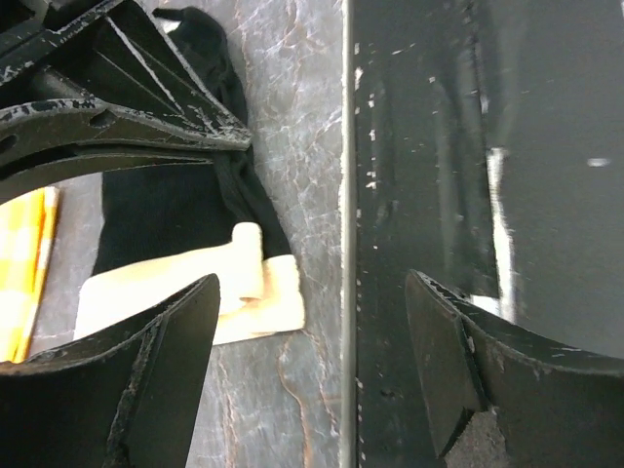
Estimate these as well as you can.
Give the depth of the spot at (246, 426) relative to the camera. Use meters. Just the number.
0.186
How far is the spot at (246, 426) to the spot at (195, 76) (meters)? Just the number.
0.171
Compare the spot at (231, 350) with the spot at (209, 316): which one is closer to the camera?
spot at (209, 316)
